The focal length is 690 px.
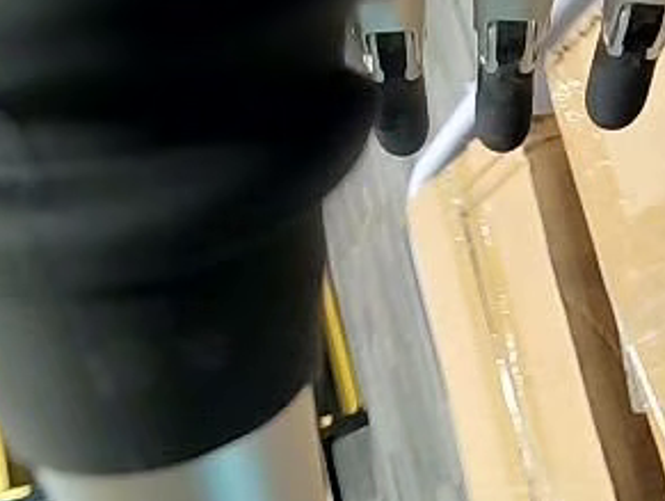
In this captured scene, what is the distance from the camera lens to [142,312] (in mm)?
66

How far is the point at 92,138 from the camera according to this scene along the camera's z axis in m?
0.056

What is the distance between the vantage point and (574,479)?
387 mm

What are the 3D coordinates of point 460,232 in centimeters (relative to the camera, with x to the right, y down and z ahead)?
(9.1, -1.3, 48.2)

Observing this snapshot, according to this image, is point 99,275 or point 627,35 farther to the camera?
point 627,35

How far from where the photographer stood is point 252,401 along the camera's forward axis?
76 millimetres

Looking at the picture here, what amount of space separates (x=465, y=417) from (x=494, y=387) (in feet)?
0.168

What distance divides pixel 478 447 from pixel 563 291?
0.518 ft

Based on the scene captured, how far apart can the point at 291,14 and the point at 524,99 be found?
10.9 centimetres

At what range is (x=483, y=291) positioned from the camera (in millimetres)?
460

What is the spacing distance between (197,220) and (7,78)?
0.017 meters

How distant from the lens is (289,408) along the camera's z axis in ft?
0.263

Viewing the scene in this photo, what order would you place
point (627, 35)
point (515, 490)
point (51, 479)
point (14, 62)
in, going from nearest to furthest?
point (14, 62), point (51, 479), point (627, 35), point (515, 490)

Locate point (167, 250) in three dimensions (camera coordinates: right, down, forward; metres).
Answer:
(-0.013, 0.000, 0.062)

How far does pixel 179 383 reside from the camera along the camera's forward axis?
0.232 ft

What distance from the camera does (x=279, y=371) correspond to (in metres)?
0.076

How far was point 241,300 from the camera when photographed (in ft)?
0.225

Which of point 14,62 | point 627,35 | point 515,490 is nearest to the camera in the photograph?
point 14,62

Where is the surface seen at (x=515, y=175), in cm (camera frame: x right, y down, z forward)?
(11.3, -4.6, 41.3)

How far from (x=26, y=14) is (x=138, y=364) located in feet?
0.106

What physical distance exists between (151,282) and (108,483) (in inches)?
1.00

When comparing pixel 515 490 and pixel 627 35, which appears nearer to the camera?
pixel 627 35
